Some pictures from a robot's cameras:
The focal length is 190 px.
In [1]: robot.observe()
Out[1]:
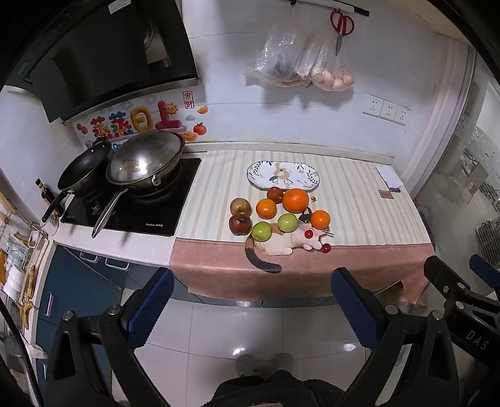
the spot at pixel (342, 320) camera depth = 103.0 centimetres
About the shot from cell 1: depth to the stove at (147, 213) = 62.2 centimetres
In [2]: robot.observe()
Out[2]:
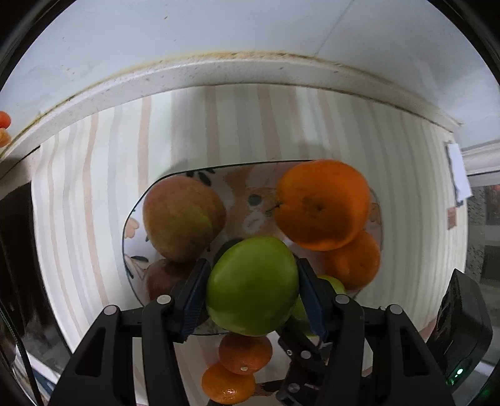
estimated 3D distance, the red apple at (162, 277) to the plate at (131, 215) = 6.8 centimetres
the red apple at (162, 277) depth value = 12.3 centimetres
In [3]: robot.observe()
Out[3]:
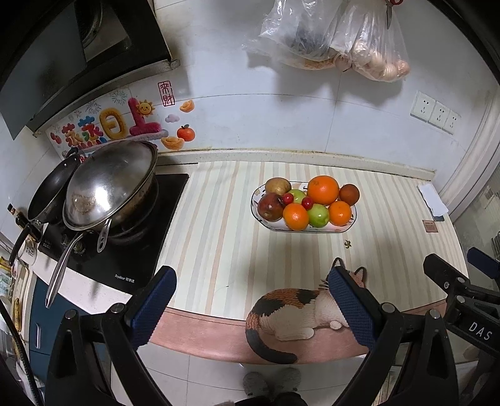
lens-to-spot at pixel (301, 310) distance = 34.2 centimetres
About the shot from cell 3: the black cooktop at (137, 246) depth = 43.9 centimetres
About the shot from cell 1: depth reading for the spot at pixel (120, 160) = 52.1 centimetres
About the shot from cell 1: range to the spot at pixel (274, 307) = 111.7 centimetres
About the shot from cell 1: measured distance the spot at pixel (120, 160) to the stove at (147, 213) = 21.5 centimetres
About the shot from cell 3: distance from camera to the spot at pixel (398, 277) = 35.5 centimetres
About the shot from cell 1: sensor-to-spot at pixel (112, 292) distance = 98.9 centimetres
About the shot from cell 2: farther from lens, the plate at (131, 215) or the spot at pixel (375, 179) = the spot at pixel (375, 179)
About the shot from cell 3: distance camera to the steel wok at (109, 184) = 34.5 centimetres
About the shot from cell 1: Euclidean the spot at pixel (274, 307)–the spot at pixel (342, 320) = 48.4 centimetres
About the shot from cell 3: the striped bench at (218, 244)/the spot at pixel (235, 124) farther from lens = the spot at pixel (235, 124)
